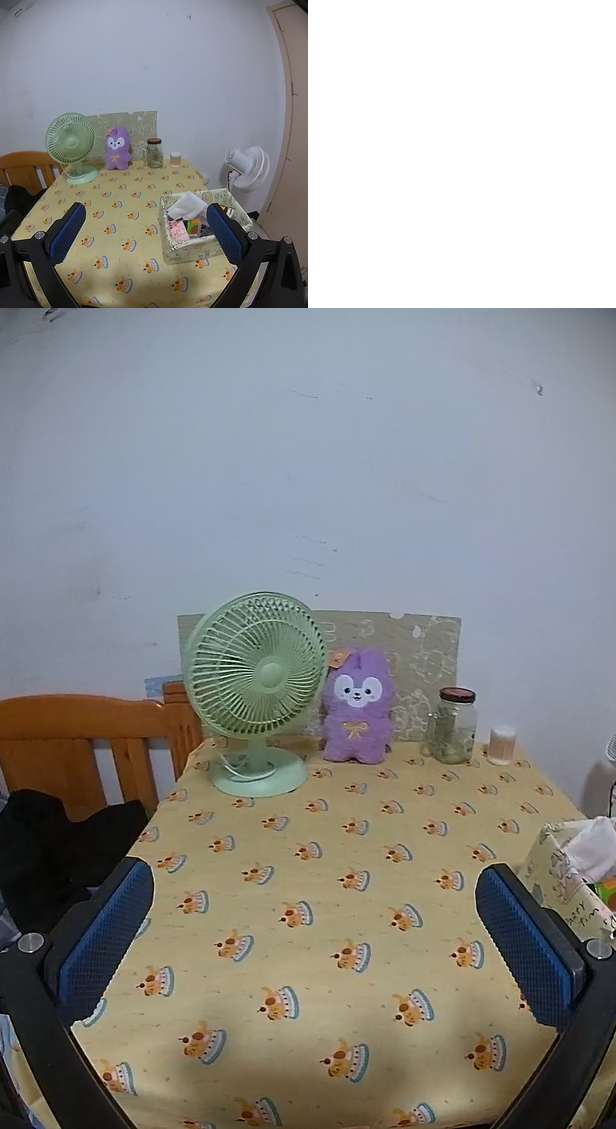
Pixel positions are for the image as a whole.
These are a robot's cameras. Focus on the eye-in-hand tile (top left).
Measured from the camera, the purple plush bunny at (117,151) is 29 inches away.
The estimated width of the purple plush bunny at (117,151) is 5 inches.
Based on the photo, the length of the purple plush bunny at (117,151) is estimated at 9 inches.
